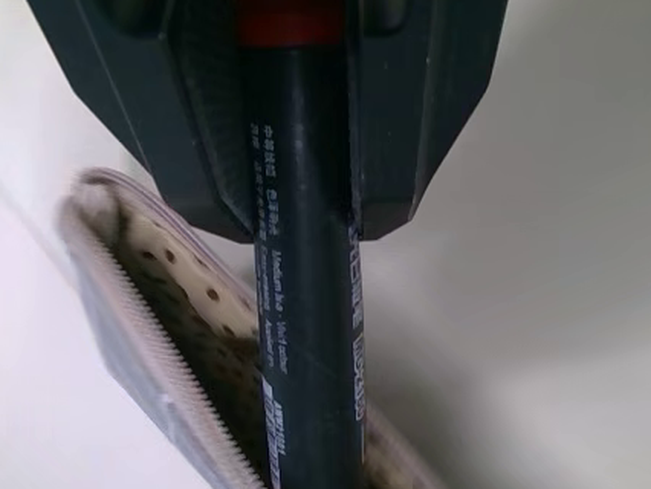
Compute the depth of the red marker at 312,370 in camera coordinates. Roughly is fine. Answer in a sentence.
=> The z-distance from the camera to the red marker at 312,370 is 4 inches.
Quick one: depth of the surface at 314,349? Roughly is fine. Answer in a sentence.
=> The surface at 314,349 lies at roughly 4 inches from the camera.
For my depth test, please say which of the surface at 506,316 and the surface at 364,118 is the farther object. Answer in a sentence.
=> Between the surface at 506,316 and the surface at 364,118, the object deeper in the scene is the surface at 506,316.
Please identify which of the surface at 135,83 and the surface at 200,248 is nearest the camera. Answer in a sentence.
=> Measured from the camera, the closer of the surface at 135,83 and the surface at 200,248 is the surface at 135,83.
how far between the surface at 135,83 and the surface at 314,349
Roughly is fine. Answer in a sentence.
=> The segment joining the surface at 135,83 and the surface at 314,349 has a length of 2 inches.
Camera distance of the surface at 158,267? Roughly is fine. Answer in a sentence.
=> From where the picture was taken, the surface at 158,267 is about 5 inches away.
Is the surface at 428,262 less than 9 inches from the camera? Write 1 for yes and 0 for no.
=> 1
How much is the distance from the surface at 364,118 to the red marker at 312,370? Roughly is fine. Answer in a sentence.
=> The actual distance between the surface at 364,118 and the red marker at 312,370 is close to 2 inches.
